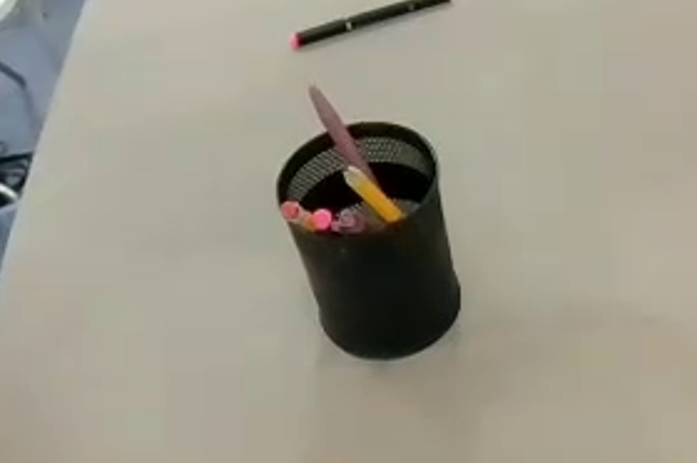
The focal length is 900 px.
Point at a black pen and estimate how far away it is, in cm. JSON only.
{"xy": [329, 31], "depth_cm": 68.3}
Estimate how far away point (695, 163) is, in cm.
50.7
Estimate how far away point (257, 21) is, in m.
0.730
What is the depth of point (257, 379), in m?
0.508
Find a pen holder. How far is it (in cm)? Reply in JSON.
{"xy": [384, 282], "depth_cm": 43.7}
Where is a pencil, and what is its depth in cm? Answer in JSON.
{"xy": [357, 180], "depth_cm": 40.3}
